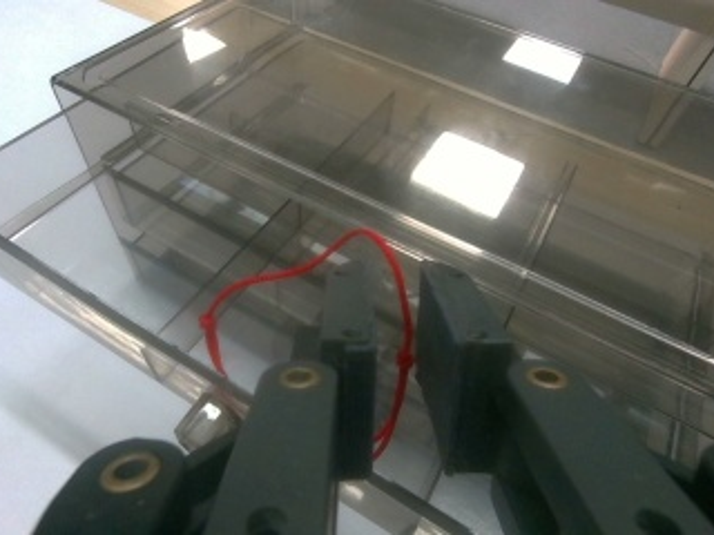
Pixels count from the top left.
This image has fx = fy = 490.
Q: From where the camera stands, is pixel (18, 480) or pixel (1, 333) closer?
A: pixel (18, 480)
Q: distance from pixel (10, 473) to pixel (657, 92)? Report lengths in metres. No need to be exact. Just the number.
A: 0.28
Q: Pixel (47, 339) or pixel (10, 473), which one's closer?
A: pixel (10, 473)
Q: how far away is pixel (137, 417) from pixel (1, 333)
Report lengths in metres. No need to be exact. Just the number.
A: 0.08
